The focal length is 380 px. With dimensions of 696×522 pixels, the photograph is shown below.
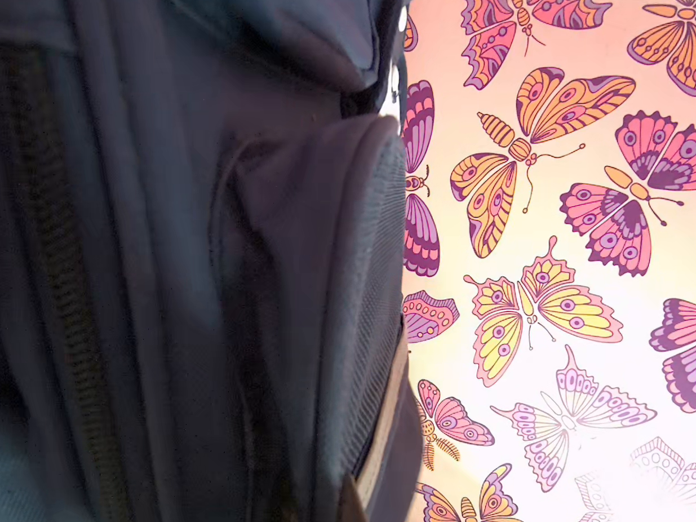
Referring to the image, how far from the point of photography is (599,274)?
680 mm

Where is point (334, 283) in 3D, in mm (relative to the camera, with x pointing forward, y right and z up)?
(82, -4, -5)

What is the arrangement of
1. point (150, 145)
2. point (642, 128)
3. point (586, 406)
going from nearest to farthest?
point (150, 145) → point (642, 128) → point (586, 406)

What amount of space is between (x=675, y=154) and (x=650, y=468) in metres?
0.49

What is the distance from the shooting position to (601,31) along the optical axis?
652mm

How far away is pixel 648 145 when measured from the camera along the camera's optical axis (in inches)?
25.62

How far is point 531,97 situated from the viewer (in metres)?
0.68

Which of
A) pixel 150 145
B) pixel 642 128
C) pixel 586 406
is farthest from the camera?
pixel 586 406

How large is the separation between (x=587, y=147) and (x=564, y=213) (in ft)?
0.34

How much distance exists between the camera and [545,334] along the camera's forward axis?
70.5 centimetres

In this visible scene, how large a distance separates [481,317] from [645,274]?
0.845 ft

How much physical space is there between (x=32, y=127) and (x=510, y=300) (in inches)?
29.40

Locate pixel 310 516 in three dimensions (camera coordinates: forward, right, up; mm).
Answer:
(75, -8, -49)

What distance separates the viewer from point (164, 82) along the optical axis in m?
0.06

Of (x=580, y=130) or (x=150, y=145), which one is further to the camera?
(x=580, y=130)

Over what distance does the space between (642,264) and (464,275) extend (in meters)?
0.27

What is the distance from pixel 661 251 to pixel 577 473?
1.269 ft

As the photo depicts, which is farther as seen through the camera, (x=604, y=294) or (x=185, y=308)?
(x=604, y=294)

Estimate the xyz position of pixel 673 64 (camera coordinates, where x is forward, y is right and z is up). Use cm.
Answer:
(63.6, 48.7, 27.5)

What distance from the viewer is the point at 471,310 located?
729 mm

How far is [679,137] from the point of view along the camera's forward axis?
25.28 inches

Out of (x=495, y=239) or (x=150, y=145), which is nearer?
(x=150, y=145)

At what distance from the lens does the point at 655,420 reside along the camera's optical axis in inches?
26.78
